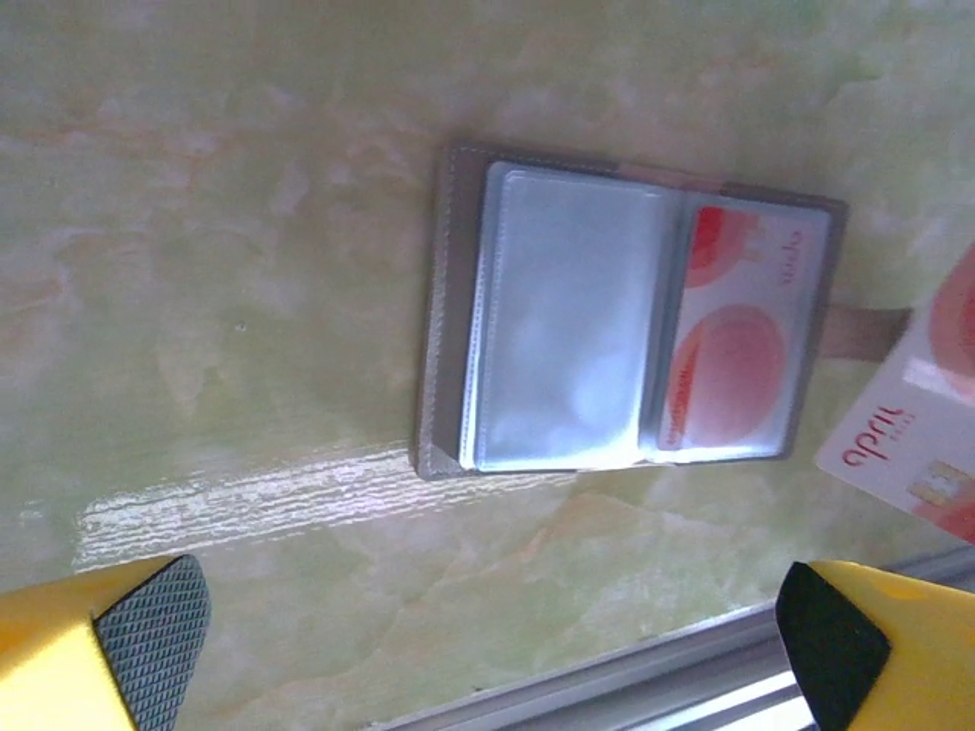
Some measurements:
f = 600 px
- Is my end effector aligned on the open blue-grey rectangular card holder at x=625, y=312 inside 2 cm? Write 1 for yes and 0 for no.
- 0
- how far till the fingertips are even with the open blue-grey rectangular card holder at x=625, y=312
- Around 11.1 cm
